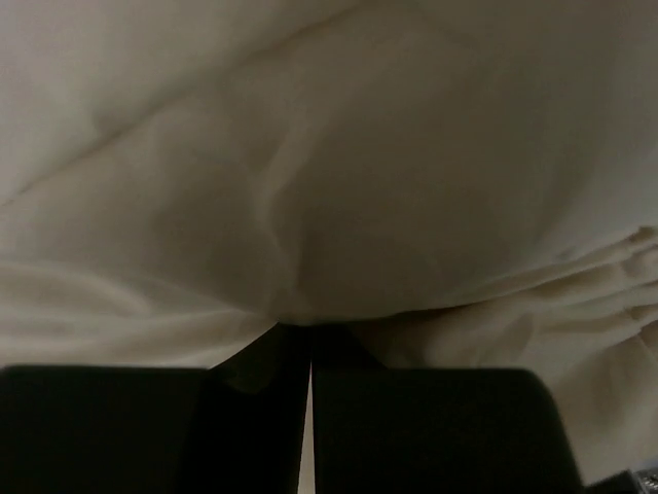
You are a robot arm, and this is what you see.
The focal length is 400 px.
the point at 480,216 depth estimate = 100 mm.
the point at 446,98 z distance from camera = 82 mm.
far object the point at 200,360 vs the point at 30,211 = The point at 200,360.
